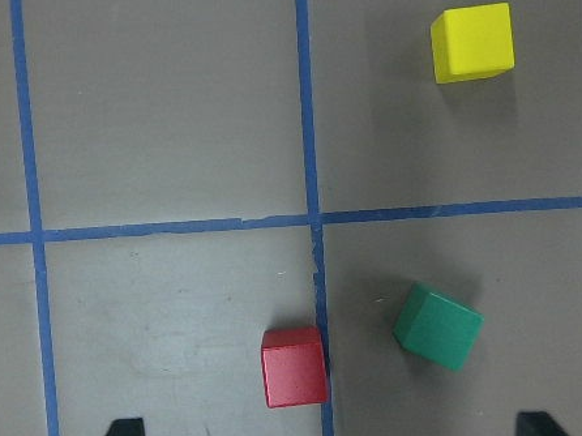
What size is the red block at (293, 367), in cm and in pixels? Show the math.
Real span ≈ 6.1 cm
Opposite edges: (289, 329), (297, 405)
Apparent span = sqrt((297 - 289)^2 + (405 - 329)^2) = 76 px
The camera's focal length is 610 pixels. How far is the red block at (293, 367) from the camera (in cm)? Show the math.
Distance from the camera = focal length * real span / apparent span = 610 * 6.1 / 76 = 49.0 cm
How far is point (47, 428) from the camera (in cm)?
53.0
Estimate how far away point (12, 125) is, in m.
0.512
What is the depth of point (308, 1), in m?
0.505
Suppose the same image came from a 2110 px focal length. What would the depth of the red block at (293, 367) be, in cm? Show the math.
Distance from the camera = focal length * real span / apparent span = 2110 * 6.1 / 76 = 169.4 cm
